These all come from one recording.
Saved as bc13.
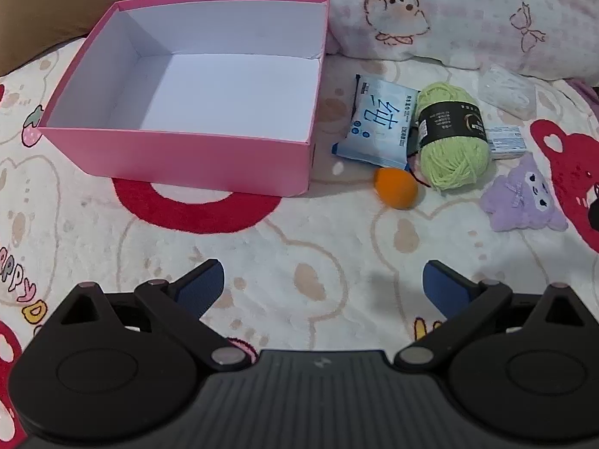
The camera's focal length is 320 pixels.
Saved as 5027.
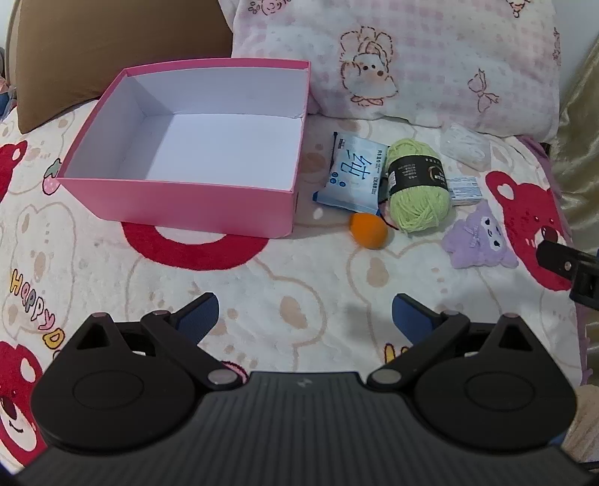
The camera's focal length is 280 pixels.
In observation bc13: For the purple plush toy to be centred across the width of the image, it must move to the left.
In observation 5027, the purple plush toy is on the right.
